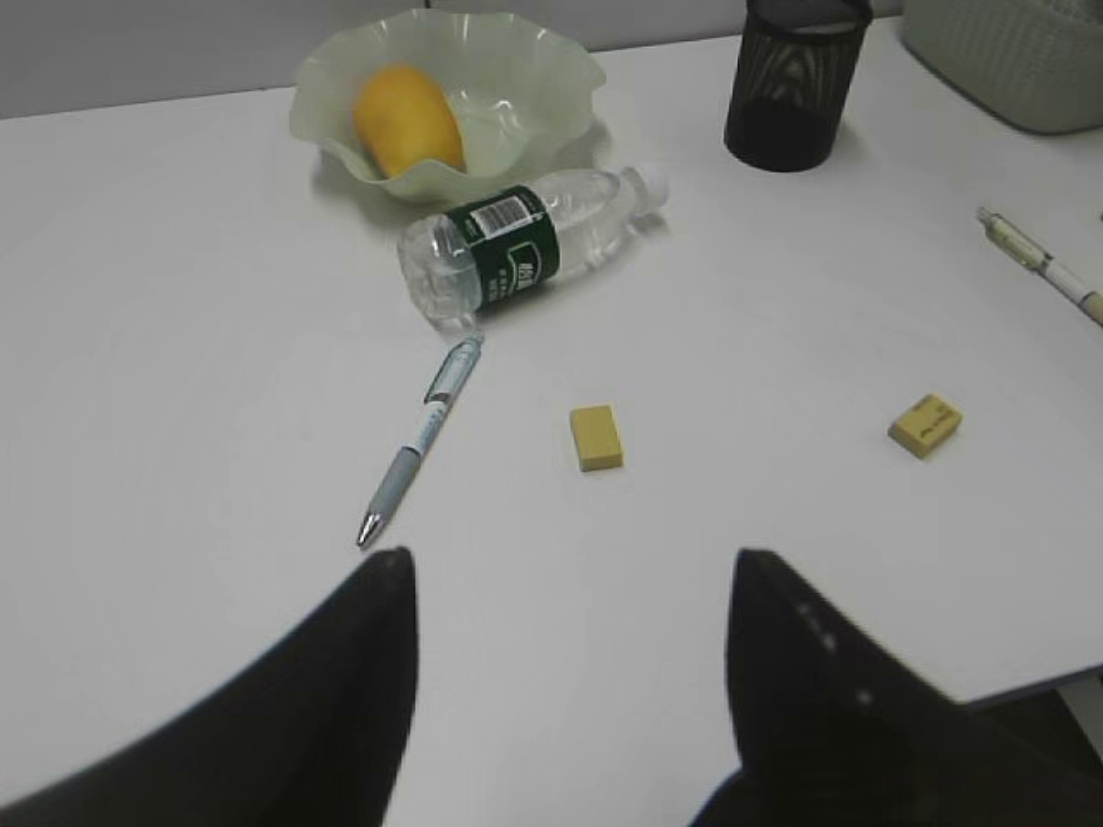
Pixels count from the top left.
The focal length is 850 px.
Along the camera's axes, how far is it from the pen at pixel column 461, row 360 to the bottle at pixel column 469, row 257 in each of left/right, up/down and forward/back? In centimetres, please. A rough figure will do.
right: 1 cm, up: 6 cm and back: 1 cm
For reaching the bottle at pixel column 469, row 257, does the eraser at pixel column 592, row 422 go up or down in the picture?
up
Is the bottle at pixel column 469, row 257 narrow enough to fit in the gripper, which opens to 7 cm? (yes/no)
yes
